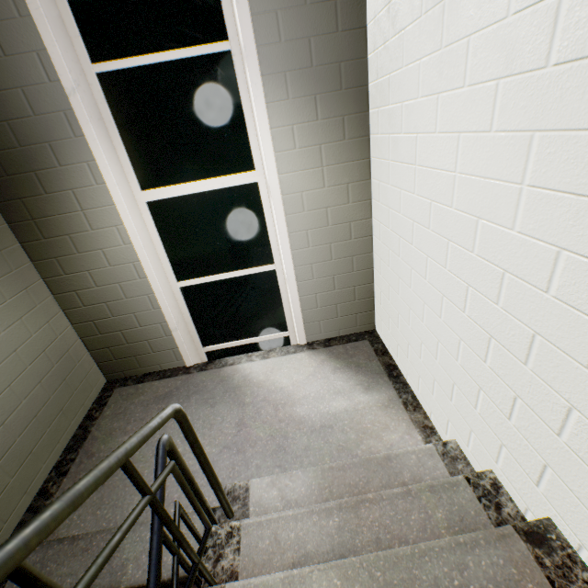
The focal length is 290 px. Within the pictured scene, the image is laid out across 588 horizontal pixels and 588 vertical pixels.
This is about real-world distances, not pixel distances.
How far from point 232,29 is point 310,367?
2791mm

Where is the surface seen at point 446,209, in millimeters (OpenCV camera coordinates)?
(782, -434, 1503)

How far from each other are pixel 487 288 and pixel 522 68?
80 centimetres

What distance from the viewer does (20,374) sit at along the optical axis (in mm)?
2248

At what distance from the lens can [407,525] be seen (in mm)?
1392

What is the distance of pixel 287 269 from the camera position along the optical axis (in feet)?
9.18

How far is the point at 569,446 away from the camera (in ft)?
3.42

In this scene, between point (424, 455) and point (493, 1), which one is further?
point (424, 455)

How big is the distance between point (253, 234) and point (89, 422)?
2319 millimetres

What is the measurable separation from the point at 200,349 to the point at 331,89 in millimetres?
2787

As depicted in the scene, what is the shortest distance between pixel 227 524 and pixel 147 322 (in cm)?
202

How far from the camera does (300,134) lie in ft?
7.54

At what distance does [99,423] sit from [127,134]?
8.28ft

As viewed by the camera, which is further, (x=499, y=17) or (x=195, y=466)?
(x=195, y=466)

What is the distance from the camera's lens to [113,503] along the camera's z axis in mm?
2043

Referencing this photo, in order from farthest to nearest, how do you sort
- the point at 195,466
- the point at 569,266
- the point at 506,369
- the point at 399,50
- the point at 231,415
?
the point at 231,415
the point at 195,466
the point at 399,50
the point at 506,369
the point at 569,266

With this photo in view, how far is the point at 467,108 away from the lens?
4.02 ft

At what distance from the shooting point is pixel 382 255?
8.50 ft

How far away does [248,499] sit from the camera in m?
1.77

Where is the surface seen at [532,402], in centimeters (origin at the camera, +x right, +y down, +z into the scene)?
(95, 44, 117)

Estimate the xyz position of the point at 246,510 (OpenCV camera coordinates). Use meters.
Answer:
(-0.28, 1.26, 1.71)

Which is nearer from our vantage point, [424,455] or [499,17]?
[499,17]

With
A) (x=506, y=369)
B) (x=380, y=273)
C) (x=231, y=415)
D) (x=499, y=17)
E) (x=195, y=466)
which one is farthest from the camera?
(x=380, y=273)
